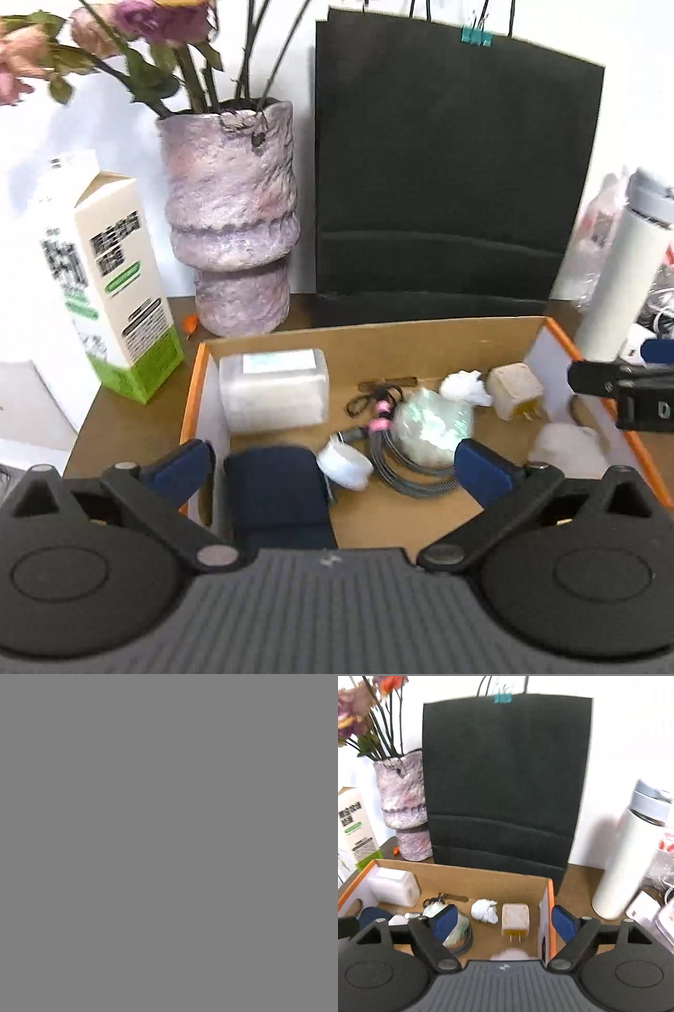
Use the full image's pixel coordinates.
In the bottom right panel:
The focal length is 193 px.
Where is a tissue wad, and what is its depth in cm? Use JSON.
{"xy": [484, 910], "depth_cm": 28.6}
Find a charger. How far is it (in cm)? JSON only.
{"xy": [515, 920], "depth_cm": 26.3}
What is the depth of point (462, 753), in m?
0.243
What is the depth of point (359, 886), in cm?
26.3
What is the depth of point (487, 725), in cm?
21.3
